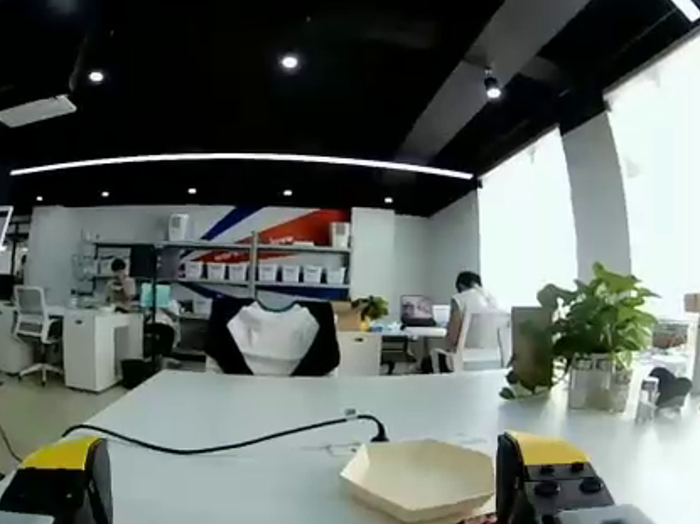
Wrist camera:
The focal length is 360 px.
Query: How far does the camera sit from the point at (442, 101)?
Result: ~288 cm
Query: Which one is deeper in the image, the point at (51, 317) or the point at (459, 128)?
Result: the point at (459, 128)
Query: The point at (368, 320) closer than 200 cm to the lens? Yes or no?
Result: no
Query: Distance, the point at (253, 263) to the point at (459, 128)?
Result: ~327 cm
